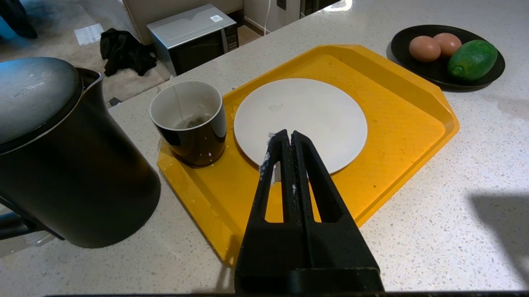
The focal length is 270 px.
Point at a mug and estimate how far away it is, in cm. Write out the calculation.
Position in the image: (186, 109)
Edge pixels: (172, 85), (219, 158)
Apparent span = √((219 - 172)² + (158 - 85)²) = 87 px
Actual span ≈ 11.6 cm
Depth = focal length × actual span / apparent span = 270 × 11.6 / 87 = 36.0 cm
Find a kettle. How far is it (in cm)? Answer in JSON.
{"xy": [79, 180], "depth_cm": 24.9}
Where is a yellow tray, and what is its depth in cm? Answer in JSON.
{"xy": [410, 116], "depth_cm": 44.3}
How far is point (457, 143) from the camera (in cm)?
41.1
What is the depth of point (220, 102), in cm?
33.9
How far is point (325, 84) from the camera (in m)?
0.467
